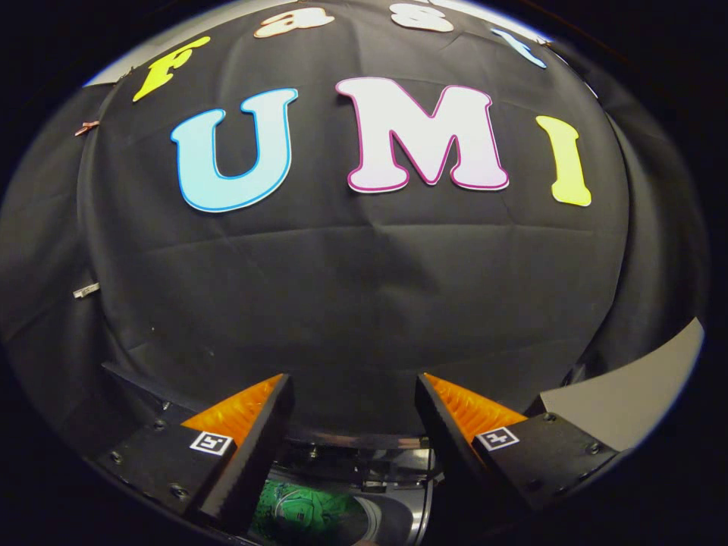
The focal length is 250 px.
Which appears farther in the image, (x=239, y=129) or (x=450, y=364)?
(x=450, y=364)

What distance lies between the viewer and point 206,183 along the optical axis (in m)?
0.432

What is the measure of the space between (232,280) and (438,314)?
471mm

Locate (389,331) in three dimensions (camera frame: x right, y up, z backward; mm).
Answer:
(58, -149, -542)

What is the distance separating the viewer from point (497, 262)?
1.641ft

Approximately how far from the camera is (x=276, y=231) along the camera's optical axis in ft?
1.552

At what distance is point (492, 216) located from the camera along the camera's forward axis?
47.1cm

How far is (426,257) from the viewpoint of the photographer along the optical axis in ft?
1.626

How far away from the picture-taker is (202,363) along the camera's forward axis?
0.570 m

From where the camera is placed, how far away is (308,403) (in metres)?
0.606

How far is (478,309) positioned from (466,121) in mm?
488

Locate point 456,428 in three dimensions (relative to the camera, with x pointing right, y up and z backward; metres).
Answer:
(0.041, -0.077, -0.082)

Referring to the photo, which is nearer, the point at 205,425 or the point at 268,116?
the point at 205,425

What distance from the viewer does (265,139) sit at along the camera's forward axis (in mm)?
412

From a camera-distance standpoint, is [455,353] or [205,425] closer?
[205,425]

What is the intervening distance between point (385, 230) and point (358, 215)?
63mm

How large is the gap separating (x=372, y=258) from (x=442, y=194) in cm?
20.7
